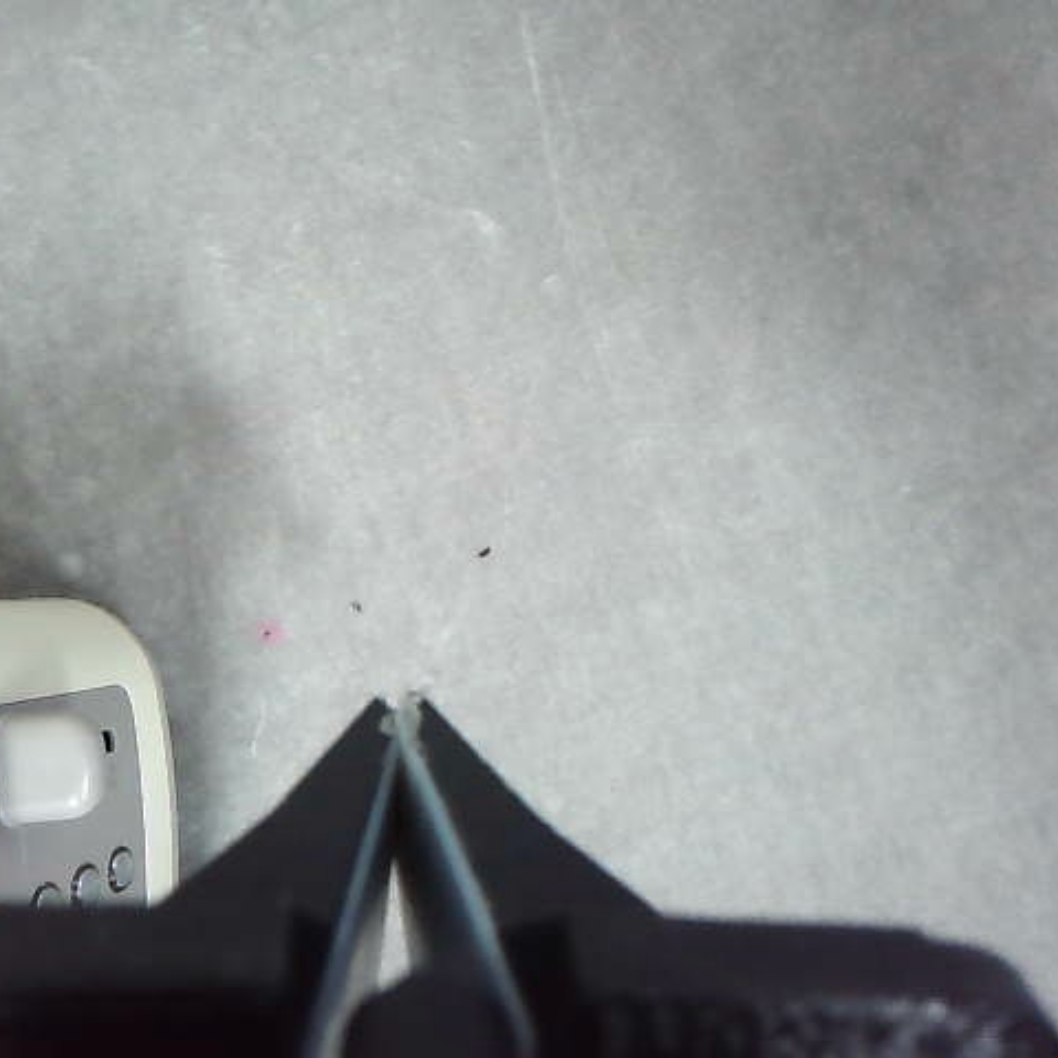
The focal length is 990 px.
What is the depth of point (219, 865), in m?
0.086
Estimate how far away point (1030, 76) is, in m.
0.333
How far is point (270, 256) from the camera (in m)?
0.387
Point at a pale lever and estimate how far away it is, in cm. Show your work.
Location: (49, 768)
Endpoints: (42, 712), (51, 821)
Apparent span = sqrt((51 - 42)^2 + (821 - 712)^2) = 109 px
Physical span ≈ 2.8 cm
Depth = focal length * physical span / apparent span = 990 * 2.8 / 109 = 25.4 cm
